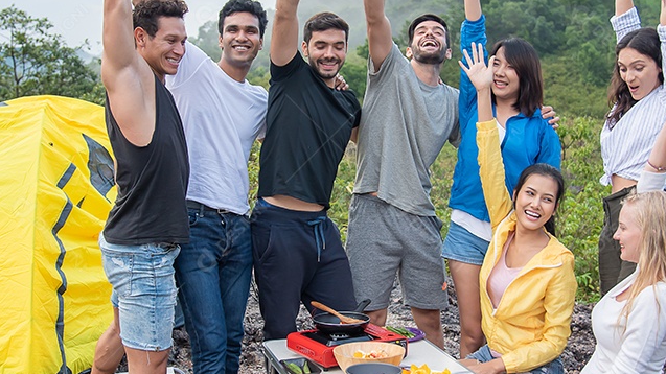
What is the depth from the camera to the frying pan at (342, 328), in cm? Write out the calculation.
Edges: (312, 322), (364, 329)
Real size across the view: about 19.8 cm
Apparent size = sqrt((364 - 312)^2 + (329 - 322)^2) = 52 px
Focal length: about 790 px
Depth = focal length * real size / apparent size = 790 * 19.8 / 52 = 300.8 cm
